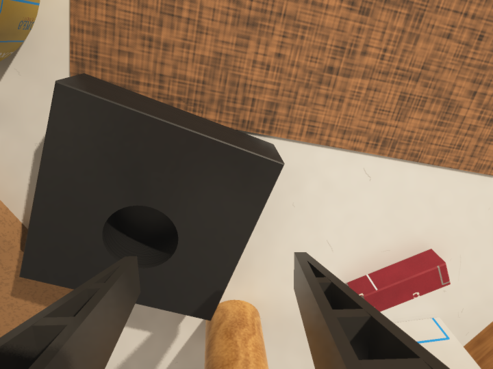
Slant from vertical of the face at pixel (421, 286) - 90 degrees
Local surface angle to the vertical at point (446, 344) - 0 degrees
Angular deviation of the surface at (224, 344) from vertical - 0 degrees
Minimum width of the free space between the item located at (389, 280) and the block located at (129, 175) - 3 inches
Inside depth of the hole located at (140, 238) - 1 inch
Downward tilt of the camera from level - 66 degrees
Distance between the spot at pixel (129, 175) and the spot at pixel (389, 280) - 7 inches
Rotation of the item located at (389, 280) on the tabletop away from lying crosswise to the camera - 24 degrees
